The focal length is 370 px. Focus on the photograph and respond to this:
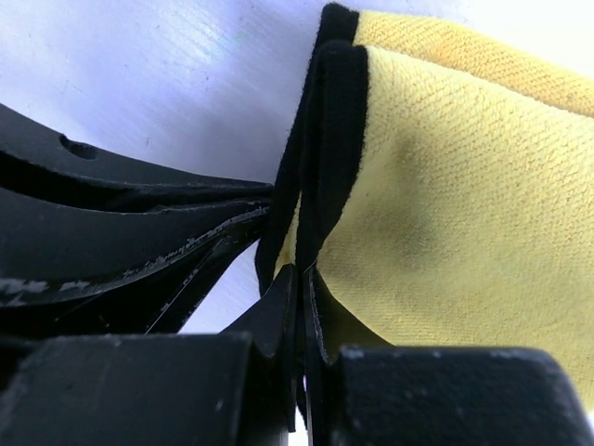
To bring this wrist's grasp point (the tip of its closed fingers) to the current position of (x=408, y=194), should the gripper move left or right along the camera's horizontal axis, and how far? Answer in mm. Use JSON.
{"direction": "right", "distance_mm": 33}

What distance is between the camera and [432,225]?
11.4 centimetres

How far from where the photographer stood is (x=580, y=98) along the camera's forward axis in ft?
0.336

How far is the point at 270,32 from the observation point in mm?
127

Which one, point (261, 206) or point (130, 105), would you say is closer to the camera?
point (261, 206)

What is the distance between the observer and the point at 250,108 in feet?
0.469

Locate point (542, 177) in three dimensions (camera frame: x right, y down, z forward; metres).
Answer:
(0.061, -0.013, 0.092)

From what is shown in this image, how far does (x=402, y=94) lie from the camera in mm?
89

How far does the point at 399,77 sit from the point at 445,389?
0.254ft

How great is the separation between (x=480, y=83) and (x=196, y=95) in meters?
0.105

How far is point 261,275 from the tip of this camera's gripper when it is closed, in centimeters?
2.1

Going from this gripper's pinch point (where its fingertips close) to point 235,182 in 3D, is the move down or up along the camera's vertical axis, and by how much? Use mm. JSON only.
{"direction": "up", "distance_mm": 35}

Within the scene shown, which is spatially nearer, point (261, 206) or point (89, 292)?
point (89, 292)

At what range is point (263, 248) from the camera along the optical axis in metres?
0.150

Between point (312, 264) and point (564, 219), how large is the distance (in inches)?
3.21

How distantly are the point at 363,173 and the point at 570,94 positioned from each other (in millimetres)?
63

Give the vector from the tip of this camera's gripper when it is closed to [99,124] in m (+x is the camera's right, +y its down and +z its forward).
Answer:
(-0.093, -0.066, 0.017)

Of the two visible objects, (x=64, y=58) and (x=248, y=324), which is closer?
(x=248, y=324)

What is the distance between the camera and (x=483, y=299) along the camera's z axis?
0.429 ft

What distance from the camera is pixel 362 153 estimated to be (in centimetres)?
9.8

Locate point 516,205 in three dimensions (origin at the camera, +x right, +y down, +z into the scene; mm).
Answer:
(57, -6, 97)

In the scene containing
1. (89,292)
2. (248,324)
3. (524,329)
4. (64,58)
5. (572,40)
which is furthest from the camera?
(64,58)

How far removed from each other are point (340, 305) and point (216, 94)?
9.7 cm

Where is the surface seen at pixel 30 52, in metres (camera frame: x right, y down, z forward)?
(-0.120, -0.077, 0.158)

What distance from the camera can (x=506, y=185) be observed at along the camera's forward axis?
0.095 meters

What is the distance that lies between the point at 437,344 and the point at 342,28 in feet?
0.414

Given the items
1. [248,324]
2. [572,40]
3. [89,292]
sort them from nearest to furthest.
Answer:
[89,292], [248,324], [572,40]
